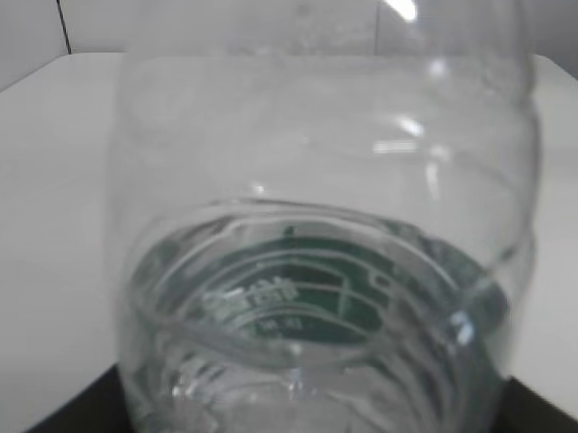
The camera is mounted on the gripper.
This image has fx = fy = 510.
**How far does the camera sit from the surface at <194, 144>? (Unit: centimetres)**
Close to 41.0 centimetres.

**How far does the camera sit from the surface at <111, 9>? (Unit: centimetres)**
Close to 65.8 centimetres.

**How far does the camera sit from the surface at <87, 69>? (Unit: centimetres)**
Close to 59.5 centimetres.

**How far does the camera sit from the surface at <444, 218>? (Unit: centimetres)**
Close to 31.8 centimetres.

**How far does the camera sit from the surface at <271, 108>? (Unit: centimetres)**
Close to 46.7 centimetres.

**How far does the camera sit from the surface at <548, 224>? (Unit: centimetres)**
Close to 31.2 centimetres.

